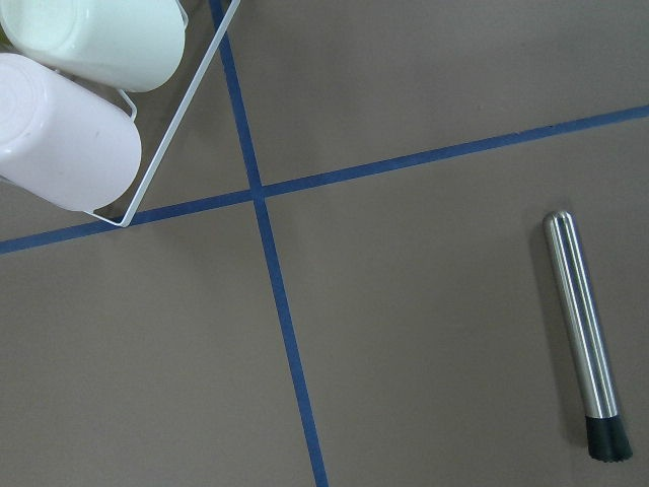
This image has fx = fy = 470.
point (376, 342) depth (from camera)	39.9 centimetres
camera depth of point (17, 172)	24.3 centimetres
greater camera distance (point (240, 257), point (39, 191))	point (240, 257)
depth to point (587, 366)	39.1 centimetres
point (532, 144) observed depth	41.6 centimetres
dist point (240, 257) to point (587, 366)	30.2 centimetres
